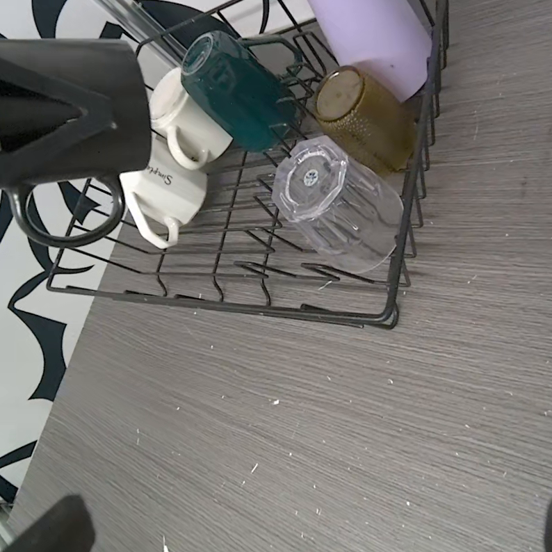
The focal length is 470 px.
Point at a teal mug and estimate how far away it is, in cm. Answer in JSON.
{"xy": [231, 85], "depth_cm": 46.7}
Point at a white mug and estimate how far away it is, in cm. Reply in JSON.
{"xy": [180, 119], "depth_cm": 53.8}
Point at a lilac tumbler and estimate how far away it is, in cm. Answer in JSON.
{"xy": [375, 33], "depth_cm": 39.4}
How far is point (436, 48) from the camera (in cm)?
42.1
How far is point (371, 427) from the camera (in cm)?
37.7
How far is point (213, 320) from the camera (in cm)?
53.5
